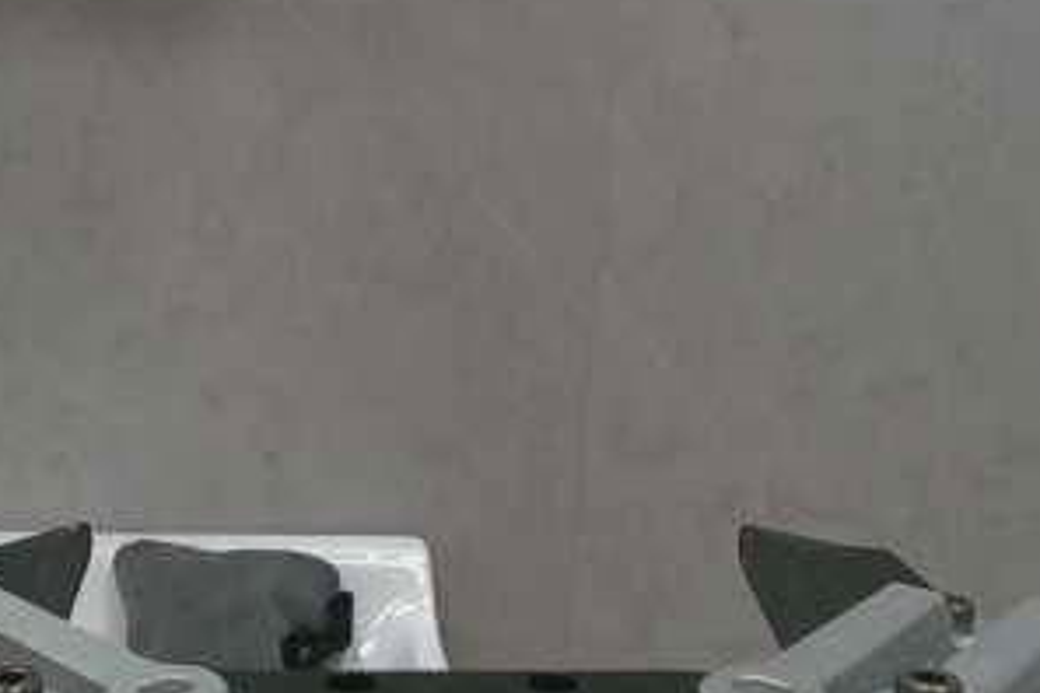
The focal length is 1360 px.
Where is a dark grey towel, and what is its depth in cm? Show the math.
Pixel: (246, 610)
Edges: (124, 600), (351, 617)
Size in pixels = √((351 - 124)² + (617 - 600)²) = 228 px
Actual size ≈ 10.2 cm
Distance from the camera = focal length · actual size / size in pixels = 1360 · 10.2 / 228 = 60.8 cm
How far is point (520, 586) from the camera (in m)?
0.694
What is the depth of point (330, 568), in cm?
63.1
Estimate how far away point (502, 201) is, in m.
0.656
